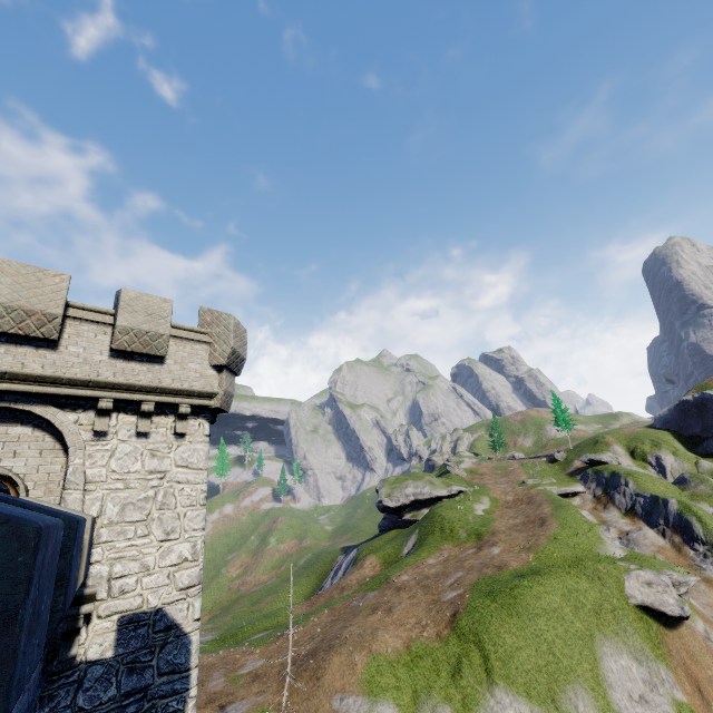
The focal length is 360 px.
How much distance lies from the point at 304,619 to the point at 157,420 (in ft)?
95.0

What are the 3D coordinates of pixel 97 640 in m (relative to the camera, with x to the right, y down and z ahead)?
(-6.01, 6.57, 8.27)

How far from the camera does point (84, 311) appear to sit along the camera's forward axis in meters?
9.84

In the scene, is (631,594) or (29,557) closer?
(29,557)

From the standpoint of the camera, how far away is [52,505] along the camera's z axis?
23.5ft

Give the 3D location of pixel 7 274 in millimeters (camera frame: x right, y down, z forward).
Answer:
(-8350, -1958, 8523)

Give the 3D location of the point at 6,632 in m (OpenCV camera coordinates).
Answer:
(-2.38, 1.87, 2.42)

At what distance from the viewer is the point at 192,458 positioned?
35.6 feet

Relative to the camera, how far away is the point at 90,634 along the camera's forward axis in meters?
8.22

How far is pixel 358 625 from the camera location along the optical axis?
25562 mm

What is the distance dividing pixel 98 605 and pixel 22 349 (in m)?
6.41

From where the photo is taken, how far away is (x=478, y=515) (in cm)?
4109

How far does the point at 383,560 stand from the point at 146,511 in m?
39.3

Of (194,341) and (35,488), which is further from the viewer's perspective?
(194,341)

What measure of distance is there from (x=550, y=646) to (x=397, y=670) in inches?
364

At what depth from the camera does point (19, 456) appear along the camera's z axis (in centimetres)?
862

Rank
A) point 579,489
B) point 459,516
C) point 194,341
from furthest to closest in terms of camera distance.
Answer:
point 579,489 → point 459,516 → point 194,341

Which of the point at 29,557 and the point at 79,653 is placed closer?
the point at 29,557

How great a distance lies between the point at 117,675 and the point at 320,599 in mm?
36549

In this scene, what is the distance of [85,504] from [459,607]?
987 inches

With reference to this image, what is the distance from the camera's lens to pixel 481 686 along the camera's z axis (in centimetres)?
2019

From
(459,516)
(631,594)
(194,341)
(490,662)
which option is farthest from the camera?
(459,516)

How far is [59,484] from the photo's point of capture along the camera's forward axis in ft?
29.2
